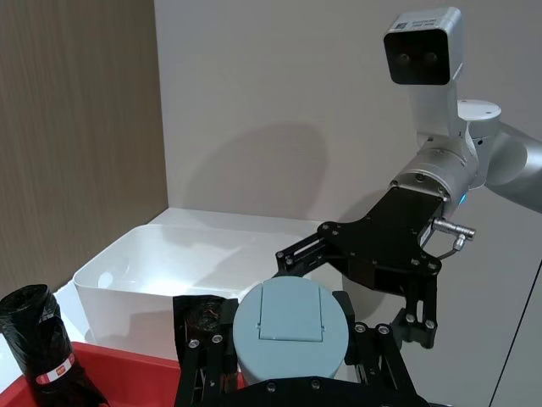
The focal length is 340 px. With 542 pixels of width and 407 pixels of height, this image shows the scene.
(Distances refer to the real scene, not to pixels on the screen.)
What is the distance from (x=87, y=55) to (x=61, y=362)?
1.759 ft

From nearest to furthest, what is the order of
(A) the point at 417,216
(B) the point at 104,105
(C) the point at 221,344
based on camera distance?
(C) the point at 221,344 < (A) the point at 417,216 < (B) the point at 104,105

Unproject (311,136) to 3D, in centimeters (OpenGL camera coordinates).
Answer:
(10.1, 16.3, -87.5)

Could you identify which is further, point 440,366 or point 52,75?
point 440,366

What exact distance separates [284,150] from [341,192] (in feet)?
0.632

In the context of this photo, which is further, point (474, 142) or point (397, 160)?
point (397, 160)

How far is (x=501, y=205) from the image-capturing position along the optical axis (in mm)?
847

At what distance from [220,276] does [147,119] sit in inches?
18.84

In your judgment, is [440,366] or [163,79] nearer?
[163,79]

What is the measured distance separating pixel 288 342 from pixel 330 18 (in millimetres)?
818

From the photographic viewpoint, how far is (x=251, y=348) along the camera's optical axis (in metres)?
0.146

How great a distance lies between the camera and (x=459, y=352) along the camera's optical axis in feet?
3.226

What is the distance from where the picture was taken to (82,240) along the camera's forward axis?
2.085 ft

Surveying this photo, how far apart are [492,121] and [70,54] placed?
639 mm

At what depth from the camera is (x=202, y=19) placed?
823 millimetres

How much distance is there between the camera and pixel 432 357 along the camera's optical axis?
100.1cm

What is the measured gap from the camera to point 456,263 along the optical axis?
0.905 meters

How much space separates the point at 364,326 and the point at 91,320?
382 mm

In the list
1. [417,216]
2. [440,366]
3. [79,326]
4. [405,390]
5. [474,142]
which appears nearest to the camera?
[405,390]

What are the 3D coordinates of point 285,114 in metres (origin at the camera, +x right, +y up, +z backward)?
(0.034, 0.219, -0.866)

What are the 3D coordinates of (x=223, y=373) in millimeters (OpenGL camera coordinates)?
(-22, -76, -144)

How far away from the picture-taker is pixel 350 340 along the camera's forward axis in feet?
0.505

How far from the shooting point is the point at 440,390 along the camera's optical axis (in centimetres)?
102.9
